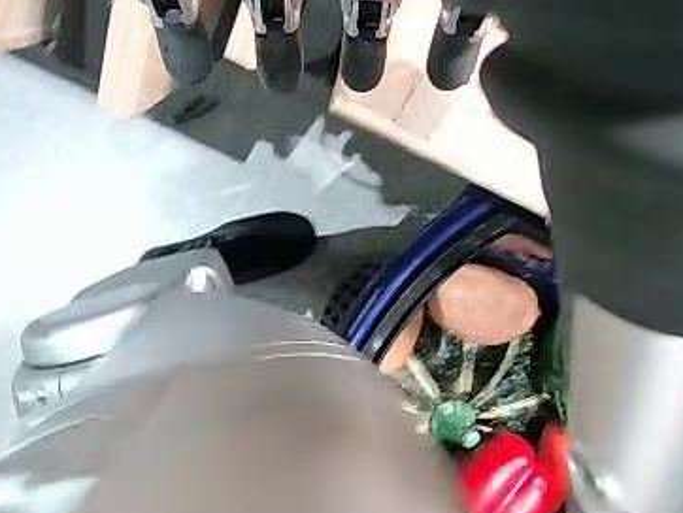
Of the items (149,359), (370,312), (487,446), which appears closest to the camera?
(149,359)

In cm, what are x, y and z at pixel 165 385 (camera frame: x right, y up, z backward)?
(-5.4, -3.9, -18.1)

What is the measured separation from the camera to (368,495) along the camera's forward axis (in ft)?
0.48

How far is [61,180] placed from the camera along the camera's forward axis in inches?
24.76

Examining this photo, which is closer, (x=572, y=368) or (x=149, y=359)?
(x=572, y=368)

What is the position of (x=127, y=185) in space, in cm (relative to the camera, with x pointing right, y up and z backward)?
(-23.6, 7.8, -63.8)

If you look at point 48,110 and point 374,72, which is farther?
point 48,110

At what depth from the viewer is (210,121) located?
2.085ft

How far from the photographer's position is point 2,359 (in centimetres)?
63.6

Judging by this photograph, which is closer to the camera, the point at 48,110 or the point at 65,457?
the point at 65,457

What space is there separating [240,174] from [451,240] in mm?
360

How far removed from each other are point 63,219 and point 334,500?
1.913 ft

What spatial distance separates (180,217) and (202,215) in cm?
2.5

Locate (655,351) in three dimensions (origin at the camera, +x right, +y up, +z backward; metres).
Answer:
(0.037, -0.011, -0.071)

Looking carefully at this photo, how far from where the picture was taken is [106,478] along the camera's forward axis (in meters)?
0.14

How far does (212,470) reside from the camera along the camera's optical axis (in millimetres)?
145

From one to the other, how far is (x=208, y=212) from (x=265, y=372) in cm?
48.6

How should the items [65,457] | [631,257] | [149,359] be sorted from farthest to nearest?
[149,359], [65,457], [631,257]

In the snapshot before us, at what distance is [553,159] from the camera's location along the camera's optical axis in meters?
0.06

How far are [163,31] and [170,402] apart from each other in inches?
4.06

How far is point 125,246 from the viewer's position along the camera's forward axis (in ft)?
2.11

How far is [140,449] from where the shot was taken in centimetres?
15.2

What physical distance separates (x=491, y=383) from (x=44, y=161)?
0.51m
